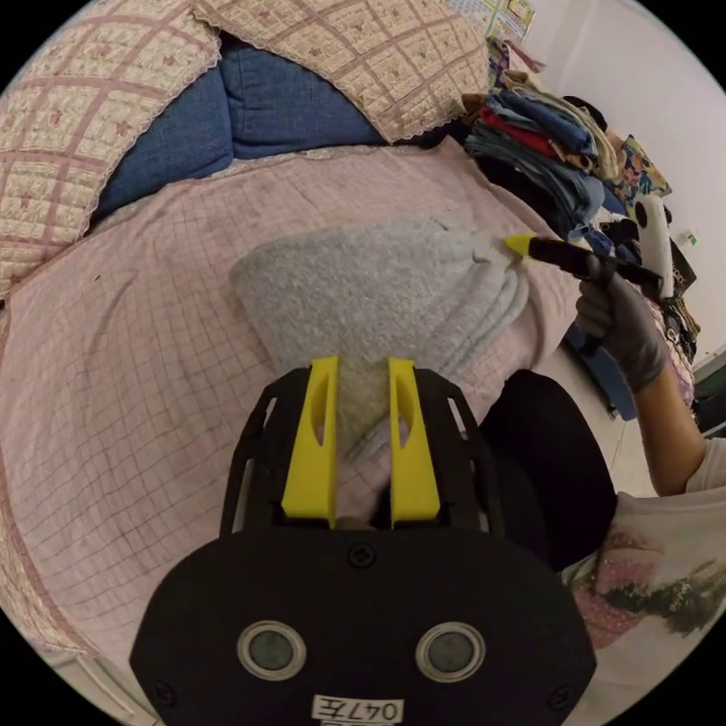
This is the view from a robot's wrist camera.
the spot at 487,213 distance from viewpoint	69.8 centimeters
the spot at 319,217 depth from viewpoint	49.5 centimeters
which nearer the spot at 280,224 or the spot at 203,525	The spot at 203,525
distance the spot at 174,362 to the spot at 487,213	93.4 centimeters
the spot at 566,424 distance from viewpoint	35.3 centimeters
